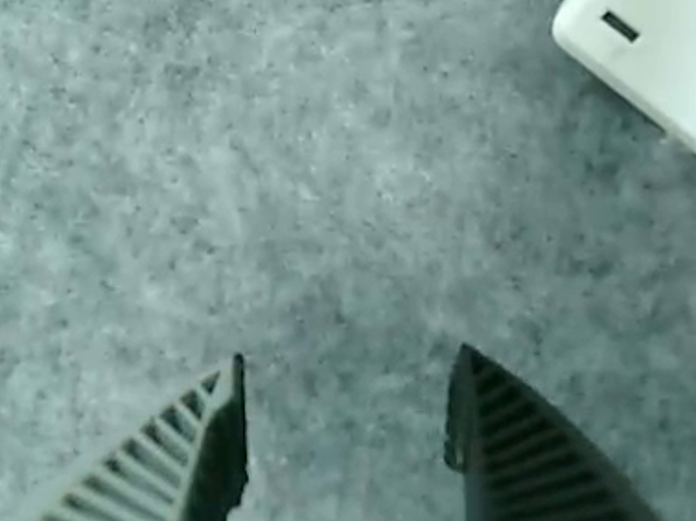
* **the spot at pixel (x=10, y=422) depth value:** 15 centimetres
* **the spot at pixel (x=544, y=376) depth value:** 15 centimetres
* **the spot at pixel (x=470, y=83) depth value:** 15 centimetres
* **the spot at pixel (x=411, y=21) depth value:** 15 centimetres
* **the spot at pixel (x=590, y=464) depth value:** 10 centimetres
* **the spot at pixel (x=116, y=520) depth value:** 9 centimetres
